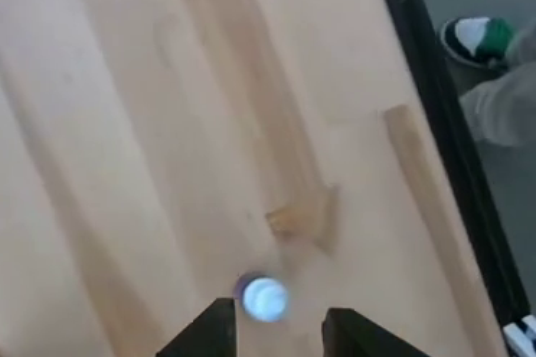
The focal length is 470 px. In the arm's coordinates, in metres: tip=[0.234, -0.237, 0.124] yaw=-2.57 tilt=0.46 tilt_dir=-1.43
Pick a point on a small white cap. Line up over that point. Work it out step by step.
Small white cap: at (264, 298)
Where the gripper would land: (216, 296)
Error right in the image ≈ 0.014 m
Error up in the image ≈ 0.000 m
Image right, in the arm's axes = (cos(yaw), sin(yaw)) = (cos(-2.57), sin(-2.57)) = (-0.841, -0.541)
Image up, in the arm's axes = (-sin(yaw), cos(yaw)) = (0.541, -0.841)
Move = error right · image right + error up · image up = 0.014 · (-0.841, -0.541) + 0.000 · (0.541, -0.841) = (-0.012, -0.008) m
Target = tip + move = (0.234, -0.237) + (-0.012, -0.008) = (0.222, -0.245) m
Length of the move = √((-0.012)² + (-0.008)²) = 0.014 m
Lined up before moving (within 0.02 m)? 0.014 < 0.02, so yes
